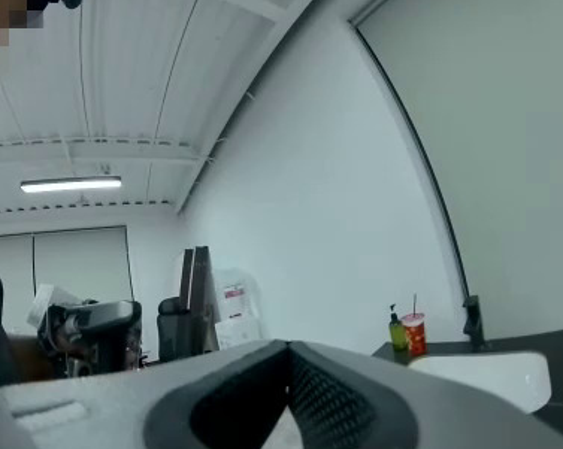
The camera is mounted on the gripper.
For my depth test, please say which of the spot at pixel [377, 145] and the spot at pixel [309, 126] is the farther object.
The spot at pixel [309, 126].
For my depth test, please say which of the spot at pixel [438, 158] and the spot at pixel [226, 109] is the farther object.
The spot at pixel [226, 109].
For my depth test, please say which of the spot at pixel [123, 152] and the spot at pixel [172, 179] is the farther object.
The spot at pixel [172, 179].
how far apart the spot at pixel [172, 179] and the spot at pixel [309, 126]
Report lengths in metres.
2.75 m.
